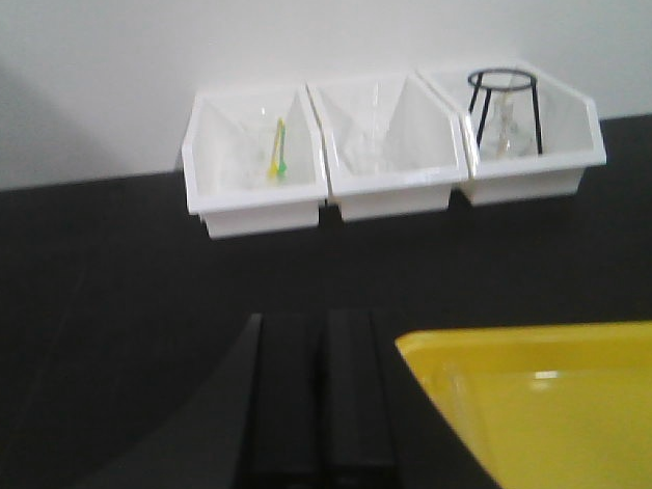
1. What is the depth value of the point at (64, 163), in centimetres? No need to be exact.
73
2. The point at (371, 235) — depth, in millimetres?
589
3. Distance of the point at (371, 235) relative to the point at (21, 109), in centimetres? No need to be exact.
50
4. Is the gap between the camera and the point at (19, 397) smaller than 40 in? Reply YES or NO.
YES
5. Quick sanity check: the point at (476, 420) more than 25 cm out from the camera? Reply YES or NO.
YES
